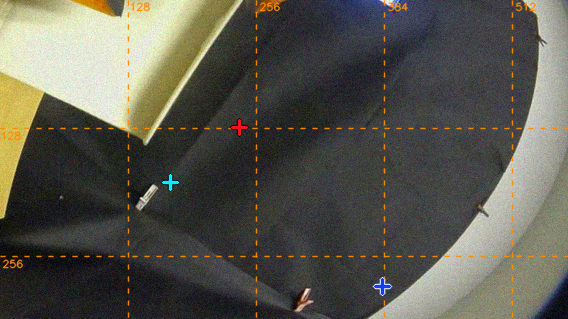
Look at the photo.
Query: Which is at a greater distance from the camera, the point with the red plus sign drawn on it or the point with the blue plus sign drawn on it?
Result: The point with the blue plus sign drawn on it is farther.
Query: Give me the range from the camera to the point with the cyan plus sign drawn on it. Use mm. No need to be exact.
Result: Somewhere near 902 mm.
